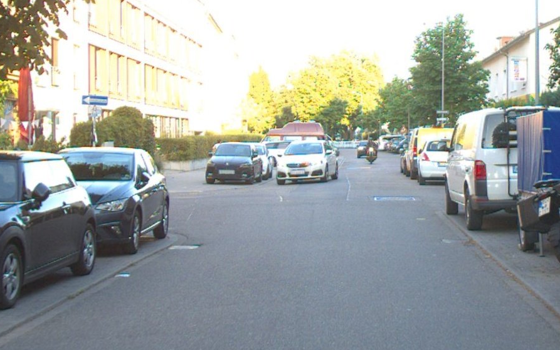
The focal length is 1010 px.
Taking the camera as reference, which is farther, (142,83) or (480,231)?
(142,83)

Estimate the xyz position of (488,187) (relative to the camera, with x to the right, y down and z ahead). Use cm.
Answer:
(343, 21, 1646)

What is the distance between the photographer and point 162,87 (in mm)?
80115

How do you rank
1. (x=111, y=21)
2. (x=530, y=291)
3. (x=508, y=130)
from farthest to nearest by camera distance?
(x=111, y=21), (x=508, y=130), (x=530, y=291)

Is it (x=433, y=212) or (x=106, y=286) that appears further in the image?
(x=433, y=212)

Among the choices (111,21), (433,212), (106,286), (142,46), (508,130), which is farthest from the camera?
(142,46)

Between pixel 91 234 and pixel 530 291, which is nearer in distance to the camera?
pixel 530 291

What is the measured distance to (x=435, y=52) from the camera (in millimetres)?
66814

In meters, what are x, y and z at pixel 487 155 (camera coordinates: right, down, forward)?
(3.42, -0.30, 16.48)

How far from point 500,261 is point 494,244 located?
208cm

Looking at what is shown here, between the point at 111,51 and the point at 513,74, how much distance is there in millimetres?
25663

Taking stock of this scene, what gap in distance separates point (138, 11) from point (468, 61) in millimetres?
23072

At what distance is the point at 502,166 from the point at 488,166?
224 millimetres

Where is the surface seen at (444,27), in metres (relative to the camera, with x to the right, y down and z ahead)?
(11.20, -9.50, 67.80)

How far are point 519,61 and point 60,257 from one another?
57.4m

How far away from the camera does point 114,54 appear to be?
64583mm

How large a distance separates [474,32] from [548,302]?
6029cm

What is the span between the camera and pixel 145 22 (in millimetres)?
74395

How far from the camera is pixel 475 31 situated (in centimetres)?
6786

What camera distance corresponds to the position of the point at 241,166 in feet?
121

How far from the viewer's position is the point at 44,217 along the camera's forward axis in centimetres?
1078

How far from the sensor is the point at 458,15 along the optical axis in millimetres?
67929

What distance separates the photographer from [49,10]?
1557 centimetres
